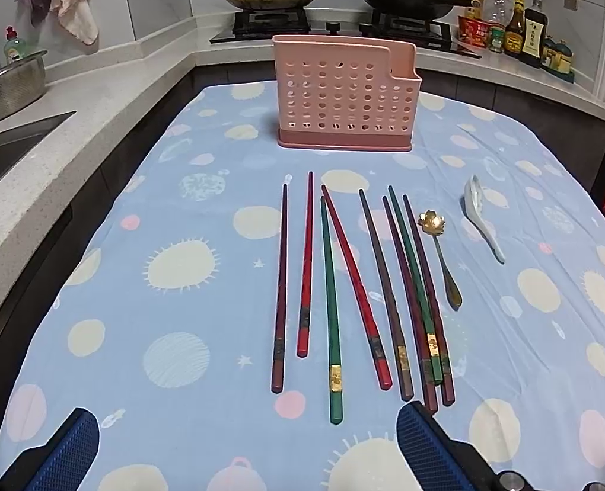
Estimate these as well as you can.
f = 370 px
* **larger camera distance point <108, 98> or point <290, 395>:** Point <108, 98>.
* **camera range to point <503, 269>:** 31.7 centimetres.
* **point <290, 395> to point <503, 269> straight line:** 23.9 centimetres.
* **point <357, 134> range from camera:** 46.5 centimetres.
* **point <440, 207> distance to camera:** 38.3 centimetres.
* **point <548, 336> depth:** 25.9 centimetres.
